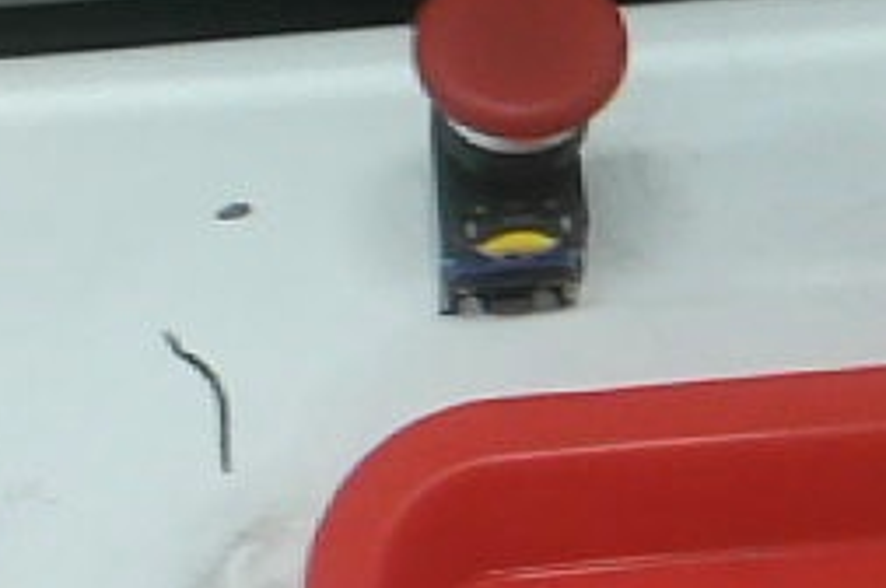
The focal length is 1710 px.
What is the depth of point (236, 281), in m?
0.365
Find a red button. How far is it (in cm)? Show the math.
Location: (520, 43)
Edge pixels: (414, 50), (625, 50)
Span in pixels = 625 − 414 = 211 px
Real span ≈ 3.7 cm
Depth = focal length × real span ÷ span in pixels = 1710 × 3.7 ÷ 211 = 30.0 cm
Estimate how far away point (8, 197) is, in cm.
37.7
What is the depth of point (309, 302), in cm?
36.2
